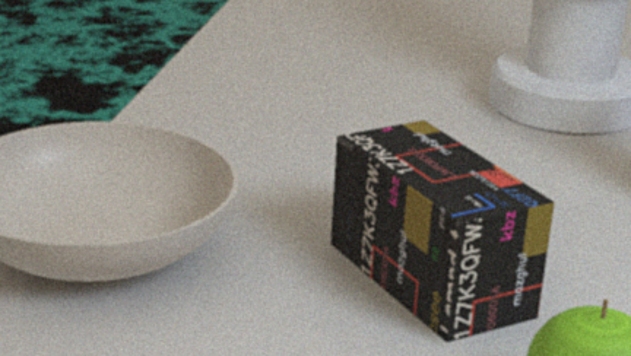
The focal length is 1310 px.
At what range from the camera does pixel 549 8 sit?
3.413 ft

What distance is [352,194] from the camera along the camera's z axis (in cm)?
82.1

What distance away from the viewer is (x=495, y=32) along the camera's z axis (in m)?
1.272

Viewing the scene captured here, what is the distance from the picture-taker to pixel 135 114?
1.048 metres

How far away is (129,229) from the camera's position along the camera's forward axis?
0.856 meters

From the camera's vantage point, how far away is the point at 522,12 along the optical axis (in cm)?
133.4

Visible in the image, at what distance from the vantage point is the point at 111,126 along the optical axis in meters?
0.900

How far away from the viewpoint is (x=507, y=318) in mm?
772

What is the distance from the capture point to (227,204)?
0.795 m
